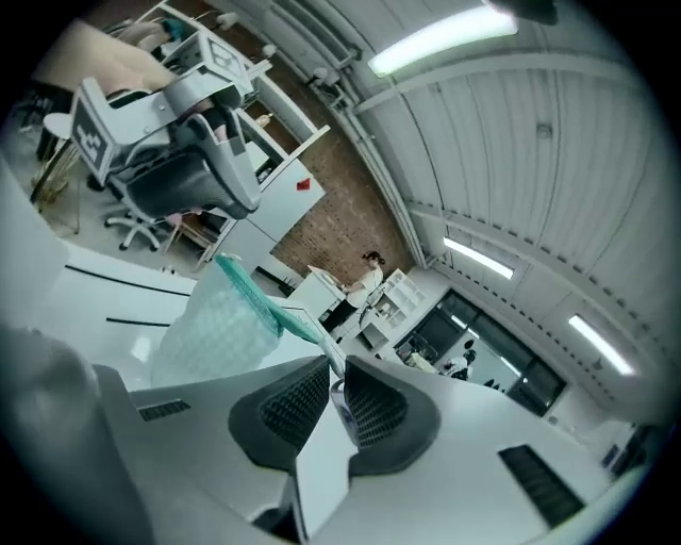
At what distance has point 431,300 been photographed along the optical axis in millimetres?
3368

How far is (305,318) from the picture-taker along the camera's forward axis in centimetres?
60.9

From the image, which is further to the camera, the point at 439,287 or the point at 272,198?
the point at 439,287

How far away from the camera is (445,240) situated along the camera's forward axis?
221.7 centimetres

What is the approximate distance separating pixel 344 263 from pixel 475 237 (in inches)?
92.92

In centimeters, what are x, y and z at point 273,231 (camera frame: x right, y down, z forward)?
(-71.8, -53.3, 176.9)

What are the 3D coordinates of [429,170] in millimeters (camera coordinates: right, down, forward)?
(1318, -1503, 1843)

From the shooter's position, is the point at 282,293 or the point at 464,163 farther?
the point at 282,293

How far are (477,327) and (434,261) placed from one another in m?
1.803

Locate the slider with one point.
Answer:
[337, 402]

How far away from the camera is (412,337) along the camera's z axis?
3.438 m

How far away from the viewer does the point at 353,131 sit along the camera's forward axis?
1.722 m

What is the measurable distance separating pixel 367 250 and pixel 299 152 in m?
2.238

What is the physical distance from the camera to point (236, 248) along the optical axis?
168.4 cm

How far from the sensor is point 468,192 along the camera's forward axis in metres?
1.570

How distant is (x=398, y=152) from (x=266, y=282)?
2.894 metres

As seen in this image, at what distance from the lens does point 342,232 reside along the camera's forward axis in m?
2.802

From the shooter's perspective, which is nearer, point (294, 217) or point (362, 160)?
point (294, 217)
